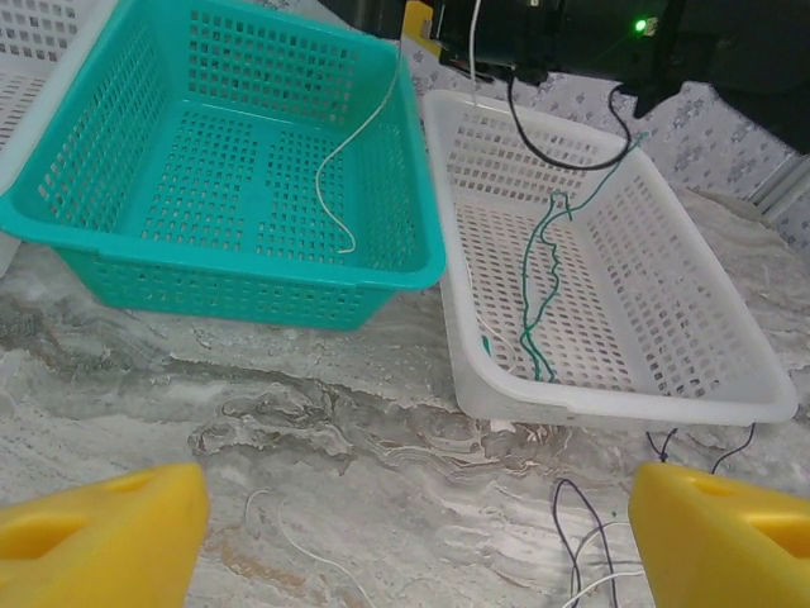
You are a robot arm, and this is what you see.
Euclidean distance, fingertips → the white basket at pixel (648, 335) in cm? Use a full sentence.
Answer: The white basket at pixel (648, 335) sits 43.8 cm from the gripper's fingertips.
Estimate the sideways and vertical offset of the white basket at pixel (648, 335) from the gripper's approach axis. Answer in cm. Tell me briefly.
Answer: You'd move 22.0 cm to the right and 15.7 cm down.
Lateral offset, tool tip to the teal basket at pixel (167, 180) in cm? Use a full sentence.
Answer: Relative to the jaws, the side-to-side position of the teal basket at pixel (167, 180) is 22.5 cm to the left.
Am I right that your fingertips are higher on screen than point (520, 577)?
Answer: Yes.
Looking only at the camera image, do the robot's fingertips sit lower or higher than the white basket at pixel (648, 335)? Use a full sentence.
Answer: In the camera image, the robot's fingertips appear lower than the white basket at pixel (648, 335).
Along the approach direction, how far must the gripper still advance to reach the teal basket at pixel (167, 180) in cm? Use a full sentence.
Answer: Projected onto the approach axis, the distance from the fingertips to the teal basket at pixel (167, 180) comes to 37.7 cm.
